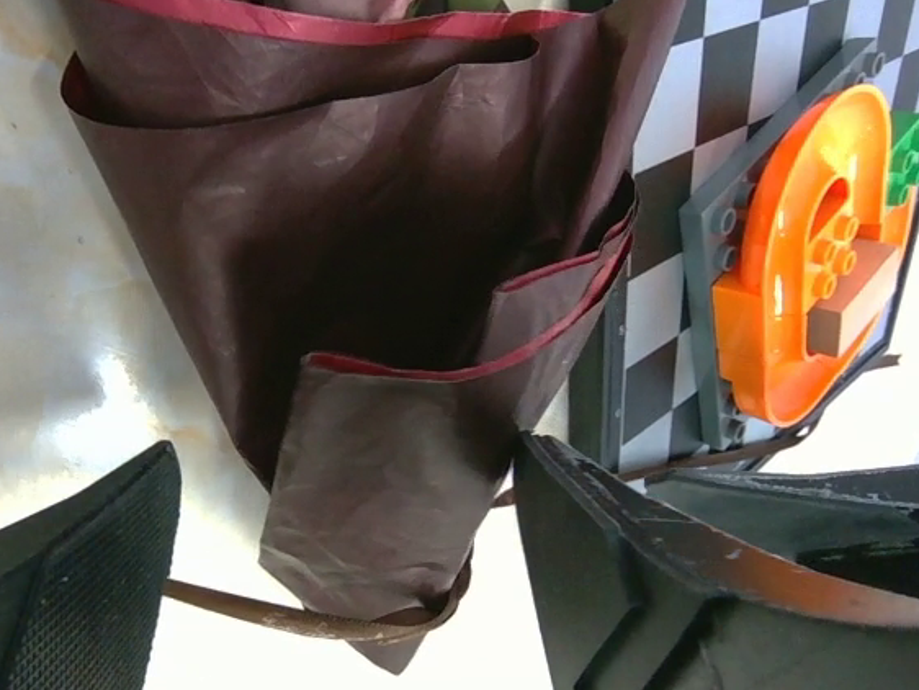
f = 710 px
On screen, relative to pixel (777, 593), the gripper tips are higher.
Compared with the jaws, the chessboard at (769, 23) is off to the right.
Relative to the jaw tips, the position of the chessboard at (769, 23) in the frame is higher.
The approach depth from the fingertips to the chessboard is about 16.9 centimetres.
